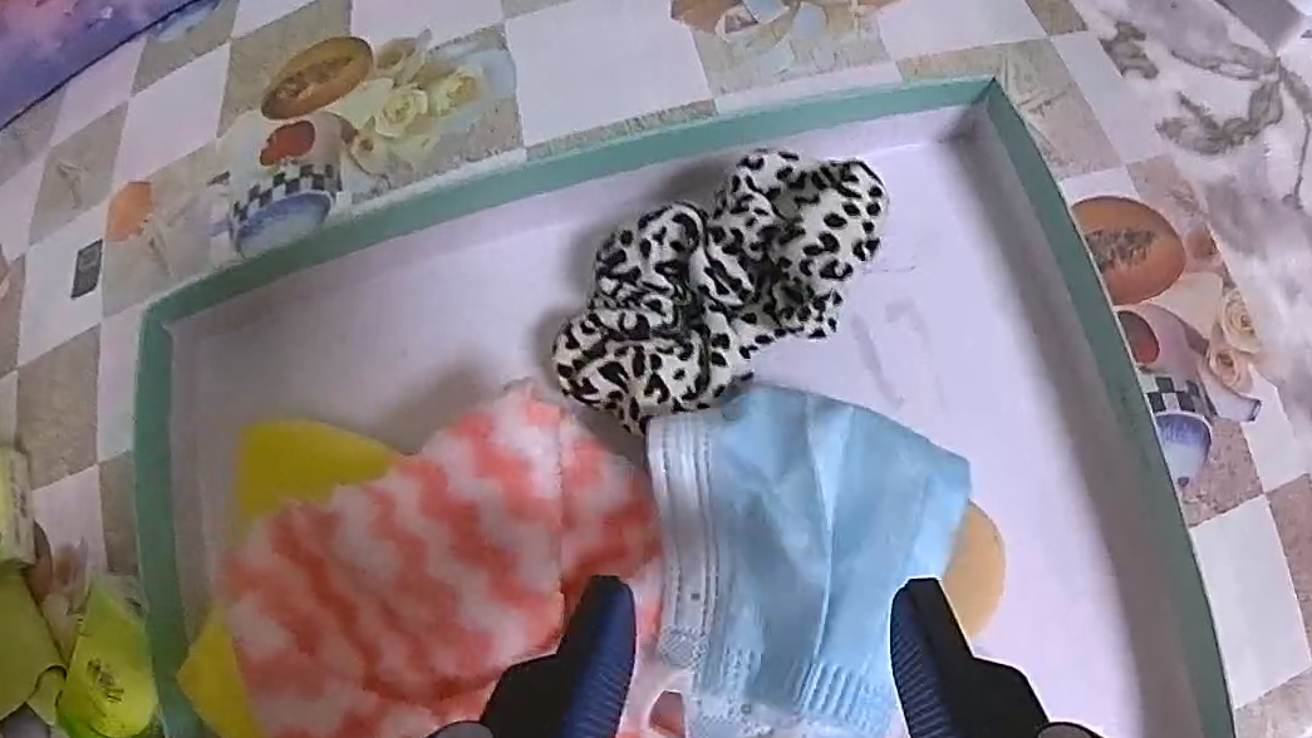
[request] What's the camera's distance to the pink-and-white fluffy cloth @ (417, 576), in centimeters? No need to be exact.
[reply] It's about 15 cm away.
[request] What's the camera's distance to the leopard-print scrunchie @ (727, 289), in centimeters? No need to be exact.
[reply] It's about 20 cm away.
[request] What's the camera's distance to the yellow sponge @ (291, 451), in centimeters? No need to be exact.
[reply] It's about 18 cm away.
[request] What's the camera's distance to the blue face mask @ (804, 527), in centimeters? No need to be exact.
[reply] It's about 17 cm away.
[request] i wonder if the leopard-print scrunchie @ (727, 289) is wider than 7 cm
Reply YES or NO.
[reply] NO.
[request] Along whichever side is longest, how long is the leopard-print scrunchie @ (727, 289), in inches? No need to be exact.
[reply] Maybe 4 in.
